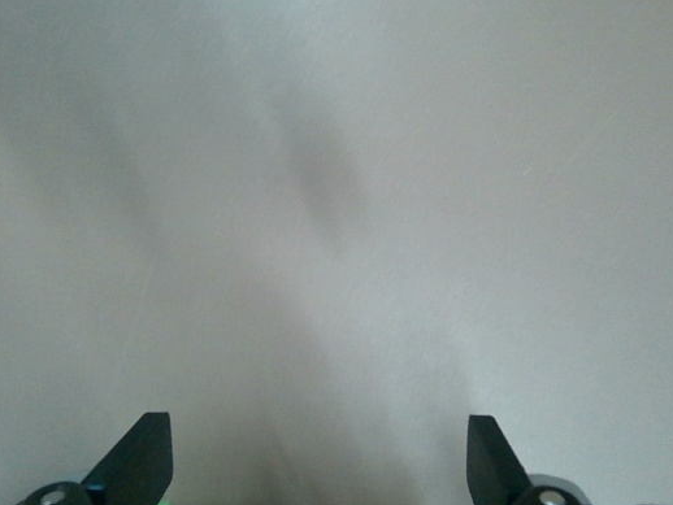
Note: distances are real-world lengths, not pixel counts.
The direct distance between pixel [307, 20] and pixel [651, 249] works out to 23.1 cm.
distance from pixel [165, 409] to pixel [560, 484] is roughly 23.8 cm
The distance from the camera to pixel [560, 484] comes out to 29.9 cm.
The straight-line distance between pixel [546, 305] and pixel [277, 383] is 16.0 cm.
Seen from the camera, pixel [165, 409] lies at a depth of 28.6 cm.
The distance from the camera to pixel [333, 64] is 26.3 cm.
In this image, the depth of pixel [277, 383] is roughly 28.6 cm.
